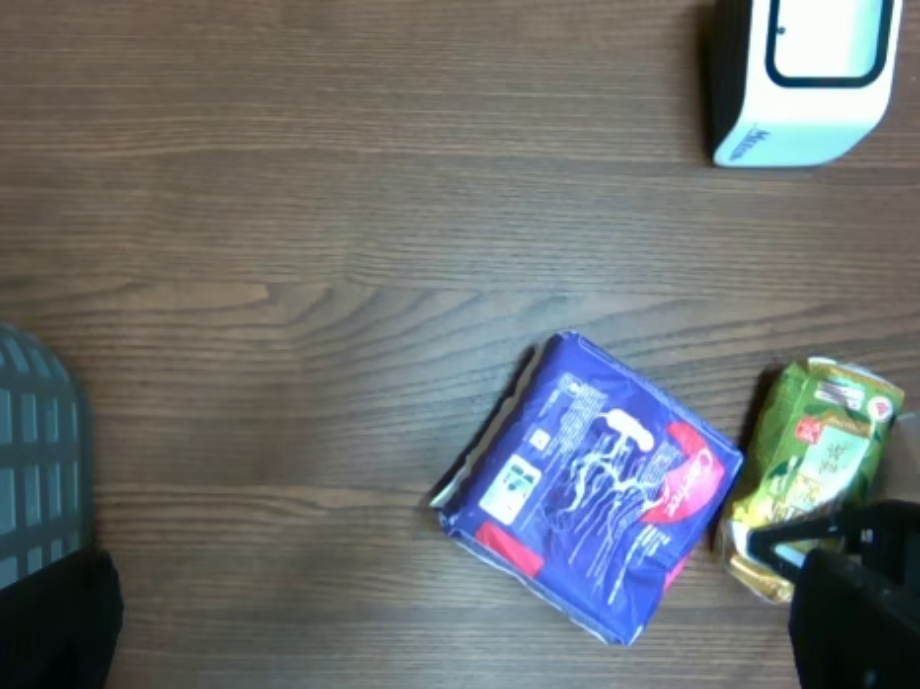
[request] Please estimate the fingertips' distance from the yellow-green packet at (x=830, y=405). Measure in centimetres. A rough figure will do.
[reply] ~36 cm
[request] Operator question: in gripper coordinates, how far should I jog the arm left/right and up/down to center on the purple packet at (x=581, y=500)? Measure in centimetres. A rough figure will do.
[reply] right: 7 cm, down: 14 cm
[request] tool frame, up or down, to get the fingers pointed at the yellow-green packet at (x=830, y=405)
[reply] down
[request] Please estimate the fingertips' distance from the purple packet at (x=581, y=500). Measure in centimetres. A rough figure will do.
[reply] ~26 cm
